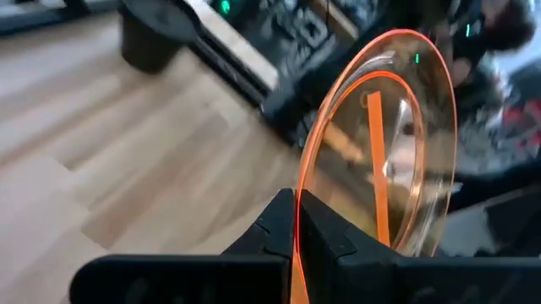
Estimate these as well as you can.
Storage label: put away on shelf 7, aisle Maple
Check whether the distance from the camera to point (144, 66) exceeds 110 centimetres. No.
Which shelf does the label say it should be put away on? Shelf 7
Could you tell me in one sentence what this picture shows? A close-up view over a black gripper shows a see-through rounded object with glowing orange edges, with a blurry pale wooden surface and a dark, cluttered background behind it.
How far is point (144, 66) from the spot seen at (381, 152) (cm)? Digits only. 41.7
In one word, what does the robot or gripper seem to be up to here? Holding
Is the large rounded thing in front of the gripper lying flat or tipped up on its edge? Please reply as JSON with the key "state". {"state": "tipped up on its edge"}
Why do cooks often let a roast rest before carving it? Resting helps the meat hold on to its juices when it's cut.
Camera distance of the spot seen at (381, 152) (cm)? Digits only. 16.3
